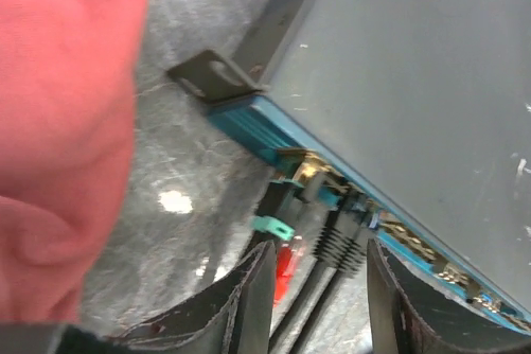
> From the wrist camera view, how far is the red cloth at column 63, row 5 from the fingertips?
approximately 11.0 cm
